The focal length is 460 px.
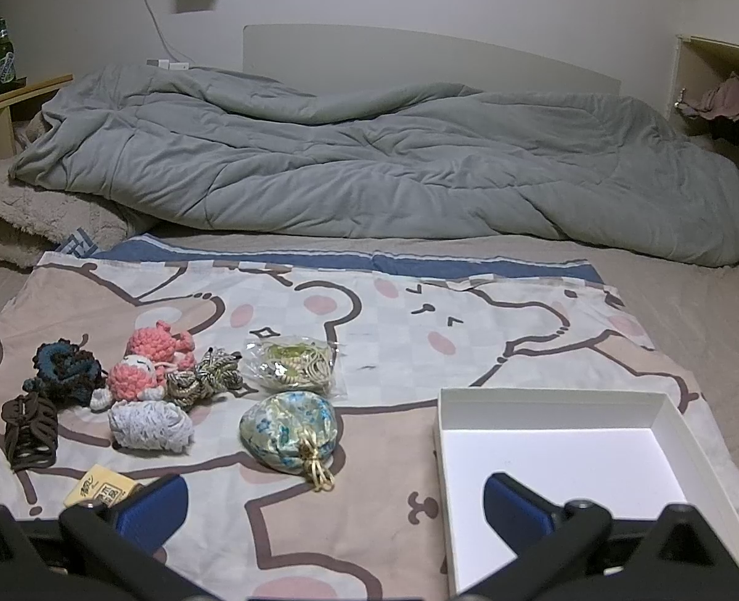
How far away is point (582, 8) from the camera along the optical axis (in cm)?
110.0

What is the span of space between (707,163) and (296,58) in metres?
1.164

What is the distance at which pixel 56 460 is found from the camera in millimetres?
350

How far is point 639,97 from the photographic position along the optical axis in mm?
1248

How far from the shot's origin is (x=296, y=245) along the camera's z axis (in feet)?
2.599

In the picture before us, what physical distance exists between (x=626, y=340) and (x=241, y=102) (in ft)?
3.057

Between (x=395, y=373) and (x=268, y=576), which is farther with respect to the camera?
(x=395, y=373)

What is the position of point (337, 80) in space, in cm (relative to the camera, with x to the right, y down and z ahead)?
(-8.1, -62.7, 119.4)

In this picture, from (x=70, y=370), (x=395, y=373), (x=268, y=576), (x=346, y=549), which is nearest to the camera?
(x=268, y=576)

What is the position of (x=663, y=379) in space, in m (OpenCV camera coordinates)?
(0.377, 0.087, 0.492)

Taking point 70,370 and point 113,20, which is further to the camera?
point 113,20

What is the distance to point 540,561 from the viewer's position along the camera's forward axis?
6.3cm

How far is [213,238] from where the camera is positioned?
32.35 inches

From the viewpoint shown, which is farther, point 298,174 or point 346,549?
point 298,174

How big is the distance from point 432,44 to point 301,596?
131.4 centimetres

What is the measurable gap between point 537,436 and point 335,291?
1.096 ft

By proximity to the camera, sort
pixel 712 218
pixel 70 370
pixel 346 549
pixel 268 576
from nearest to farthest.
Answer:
pixel 268 576, pixel 346 549, pixel 70 370, pixel 712 218

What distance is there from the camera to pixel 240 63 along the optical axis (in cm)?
115.9

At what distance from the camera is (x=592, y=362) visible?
1.767ft

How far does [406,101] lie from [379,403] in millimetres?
899

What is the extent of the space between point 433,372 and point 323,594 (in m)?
0.292

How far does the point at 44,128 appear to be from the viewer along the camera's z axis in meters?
0.669

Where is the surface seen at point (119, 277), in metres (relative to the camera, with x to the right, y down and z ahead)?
(-0.372, -0.044, 0.617)
